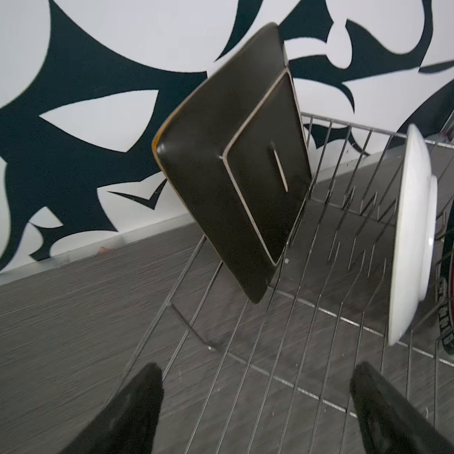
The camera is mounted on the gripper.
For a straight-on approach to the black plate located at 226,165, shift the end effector 2.1 cm to the left and 4.4 cm up.
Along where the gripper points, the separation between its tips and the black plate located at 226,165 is 12.4 cm.
